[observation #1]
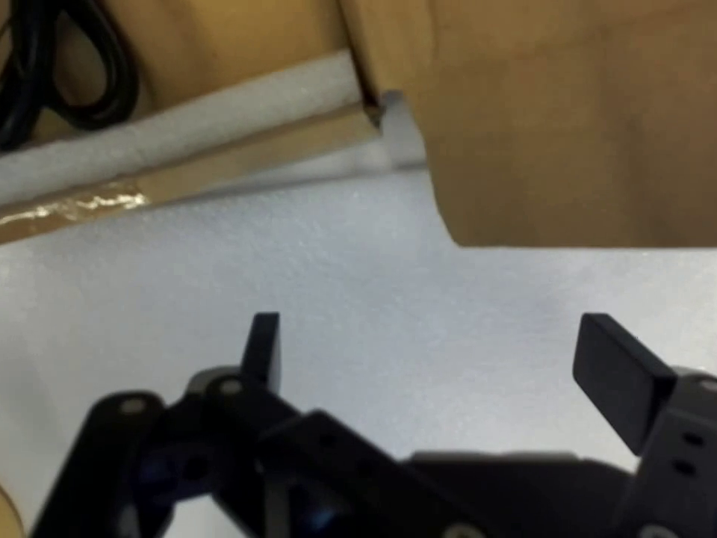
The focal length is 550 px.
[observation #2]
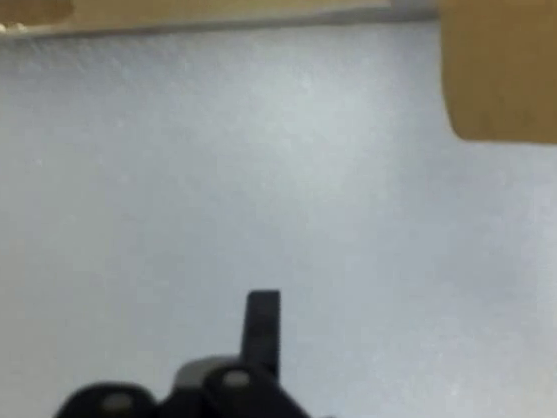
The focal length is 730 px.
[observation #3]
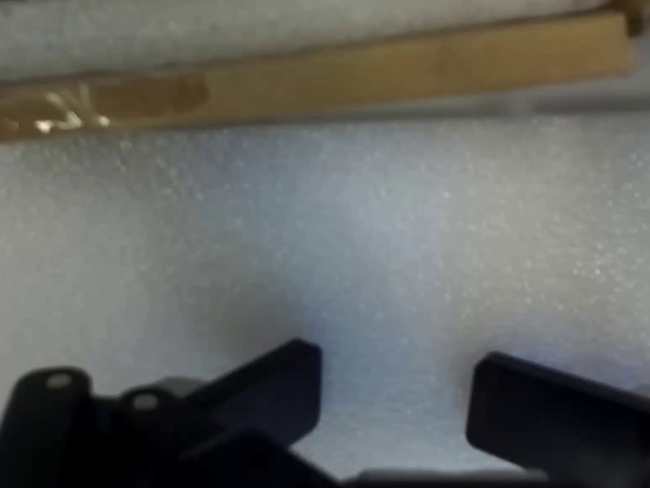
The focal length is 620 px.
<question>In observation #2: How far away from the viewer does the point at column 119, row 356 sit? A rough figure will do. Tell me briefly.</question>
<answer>It's about 22 cm away.</answer>
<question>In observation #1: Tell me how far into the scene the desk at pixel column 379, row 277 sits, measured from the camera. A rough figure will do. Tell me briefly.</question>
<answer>Depth: 20 cm.</answer>
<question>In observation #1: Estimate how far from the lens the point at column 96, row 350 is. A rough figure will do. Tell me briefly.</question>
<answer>Somewhere near 21 cm.</answer>
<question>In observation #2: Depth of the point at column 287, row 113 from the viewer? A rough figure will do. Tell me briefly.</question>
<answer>It's 20 cm away.</answer>
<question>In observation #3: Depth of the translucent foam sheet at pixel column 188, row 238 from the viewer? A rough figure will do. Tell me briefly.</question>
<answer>Approximately 15 cm.</answer>
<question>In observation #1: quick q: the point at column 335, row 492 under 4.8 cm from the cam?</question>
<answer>No.</answer>
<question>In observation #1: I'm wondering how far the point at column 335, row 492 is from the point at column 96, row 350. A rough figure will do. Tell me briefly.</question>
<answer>approx 16 cm</answer>
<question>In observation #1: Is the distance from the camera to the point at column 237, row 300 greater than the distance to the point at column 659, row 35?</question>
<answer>Yes.</answer>
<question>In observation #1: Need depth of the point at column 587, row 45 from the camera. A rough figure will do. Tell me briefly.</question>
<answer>Roughly 11 cm from the viewpoint.</answer>
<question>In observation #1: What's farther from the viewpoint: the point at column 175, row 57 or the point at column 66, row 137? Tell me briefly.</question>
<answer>The point at column 175, row 57 is deeper.</answer>
